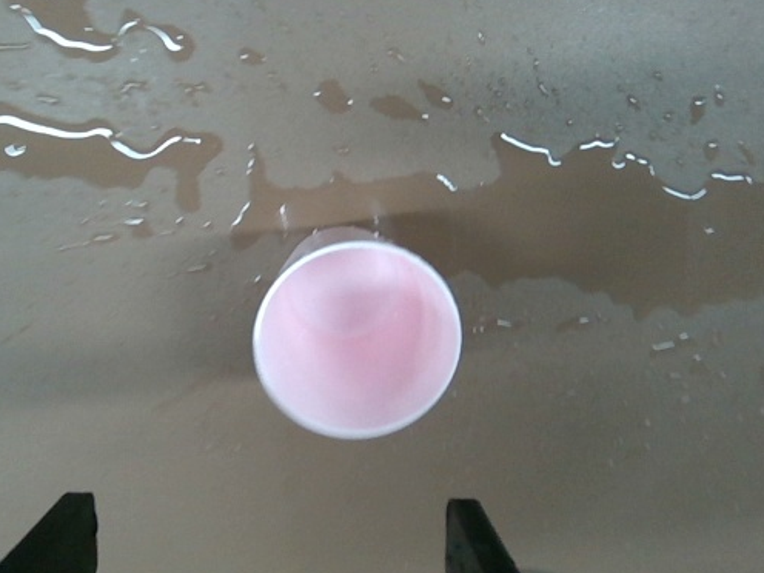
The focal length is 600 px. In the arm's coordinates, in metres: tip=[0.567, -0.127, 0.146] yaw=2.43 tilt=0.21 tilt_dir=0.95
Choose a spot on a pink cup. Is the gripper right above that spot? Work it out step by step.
Pink cup: at (358, 328)
Going straight down, the gripper lands at: (283, 342)
Offset right in the image ~ 0.038 m
Offset up in the image ~ 0.008 m
Image right, in the arm's axes = (cos(yaw), sin(yaw)) = (cos(2.43), sin(2.43)) = (-0.757, 0.653)
Image up, in the arm's axes = (-sin(yaw), cos(yaw)) = (-0.653, -0.757)
Move = offset right * image right + offset up * image up = 0.038 * (-0.757, 0.653) + 0.008 * (-0.653, -0.757) = (-0.034, 0.019) m
Goal = tip + move = (0.567, -0.127) + (-0.034, 0.019) = (0.533, -0.108) m
Distance to move = sqrt((-0.034)**2 + 0.019**2) = 0.039 m
Lined up (within 0.02 m)? 0.039 >= 0.02, so no
